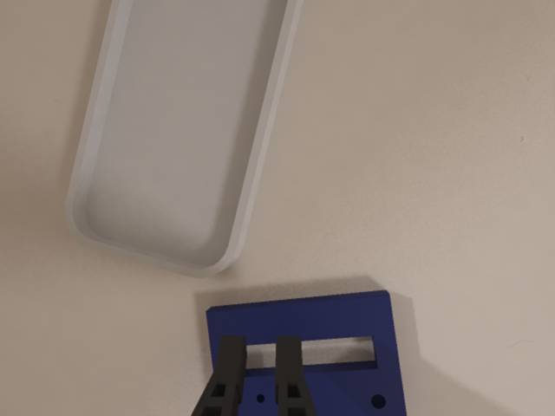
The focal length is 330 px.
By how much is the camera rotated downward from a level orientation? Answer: Approximately 82 degrees.
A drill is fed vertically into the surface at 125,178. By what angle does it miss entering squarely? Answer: Approximately 0 degrees.
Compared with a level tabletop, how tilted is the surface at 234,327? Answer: Approximately 0 degrees.
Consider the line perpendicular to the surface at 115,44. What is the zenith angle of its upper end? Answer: Approximately 90 degrees.
